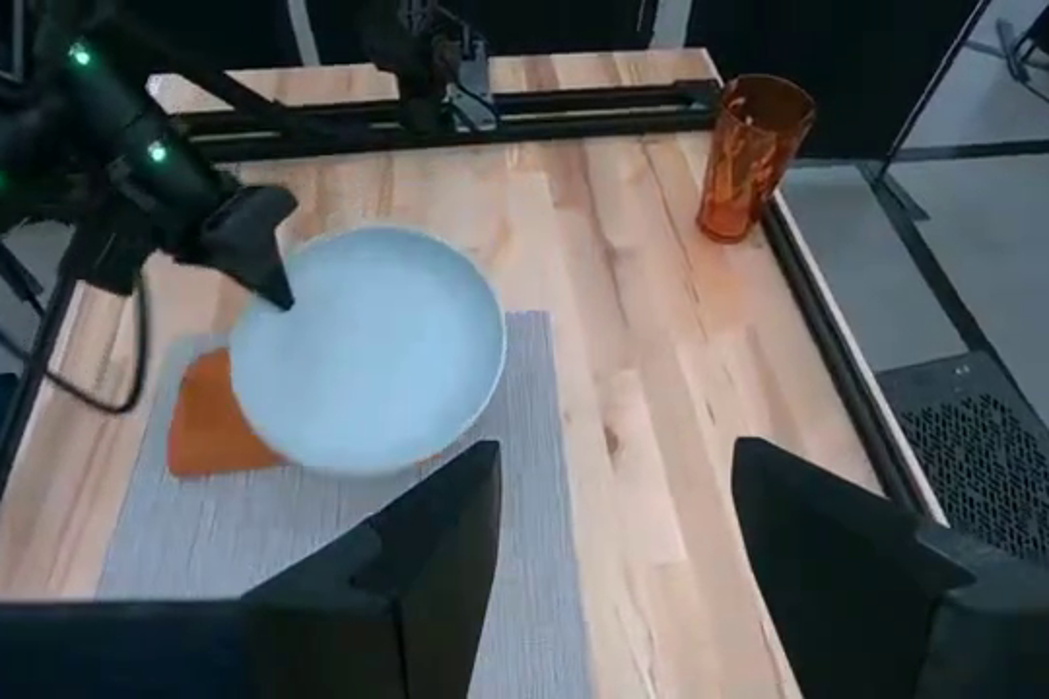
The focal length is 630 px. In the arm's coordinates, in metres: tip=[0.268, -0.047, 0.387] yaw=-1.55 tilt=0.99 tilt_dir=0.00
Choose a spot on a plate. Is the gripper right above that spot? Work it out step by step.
Plate: pixel (368, 367)
Spot straight below the gripper: below the image
Offset right in the image ≈ -0.142 m
Offset up in the image ≈ 0.217 m
Image right, in the arm's axes = (cos(yaw), sin(yaw)) = (cos(-1.55), sin(-1.55)) = (0.021, -1.000)
Image up, in the arm's axes = (-sin(yaw), cos(yaw)) = (1.000, 0.021)
Move = offset right · image right + offset up · image up = -0.142 · (0.021, -1.000) + 0.217 · (1.000, 0.021) = (0.214, 0.147) m
Goal = tip + move = (0.268, -0.047) + (0.214, 0.147) = (0.482, 0.100) m
Length of the move = √(0.214² + 0.147²) = 0.260 m
Lined up (within 0.02 m)? 0.260 ≥ 0.02, so no
